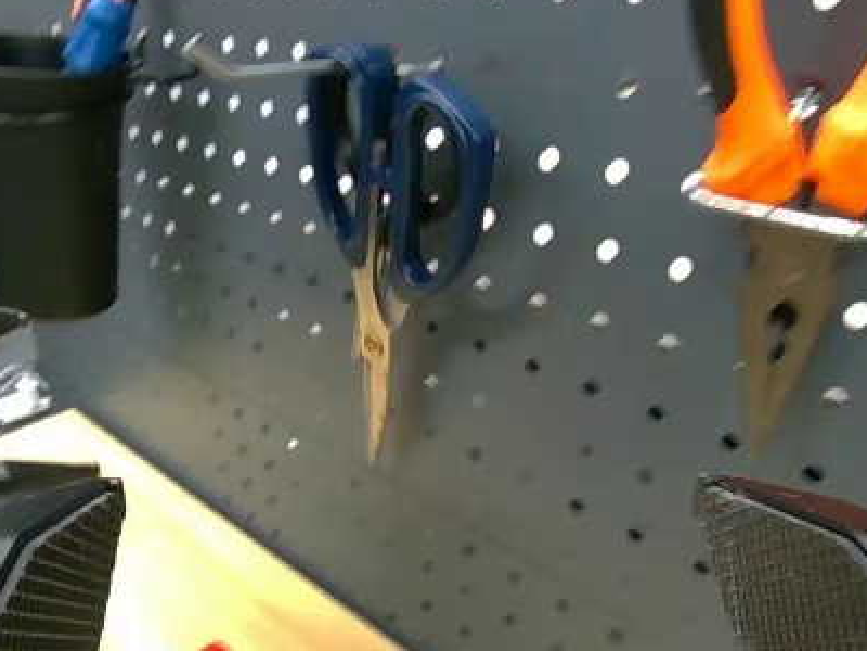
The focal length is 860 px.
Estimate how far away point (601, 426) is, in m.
0.284
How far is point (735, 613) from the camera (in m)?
0.098
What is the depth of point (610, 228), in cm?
25.4
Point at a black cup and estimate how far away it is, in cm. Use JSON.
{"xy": [37, 126], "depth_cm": 33.8}
